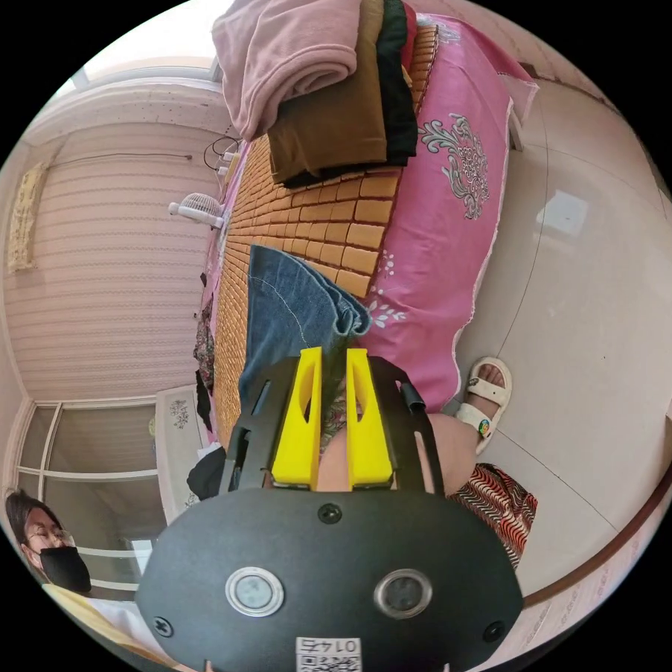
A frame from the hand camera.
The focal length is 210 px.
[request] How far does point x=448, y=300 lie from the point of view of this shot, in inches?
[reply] 9.7 inches
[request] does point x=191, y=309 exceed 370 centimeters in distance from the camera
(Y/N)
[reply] N
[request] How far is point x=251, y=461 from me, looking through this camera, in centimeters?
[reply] 5.8 centimeters
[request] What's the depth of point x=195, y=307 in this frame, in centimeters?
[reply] 170.4 centimeters
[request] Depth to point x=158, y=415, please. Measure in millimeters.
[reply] 1450 millimeters
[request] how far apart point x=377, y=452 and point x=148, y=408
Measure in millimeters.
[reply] 2635 millimeters
